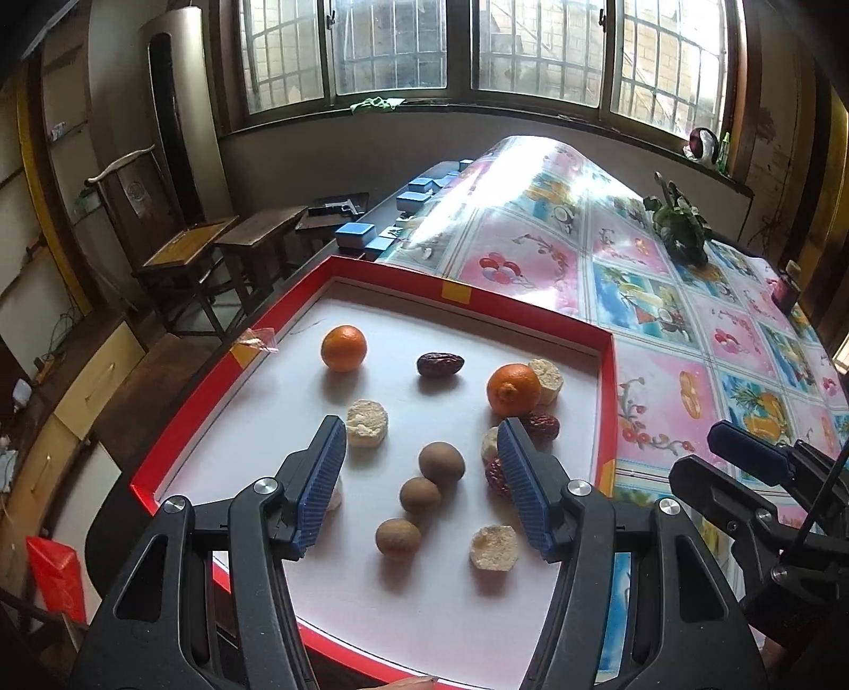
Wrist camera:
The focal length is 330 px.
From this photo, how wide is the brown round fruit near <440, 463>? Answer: About 2.4 cm.
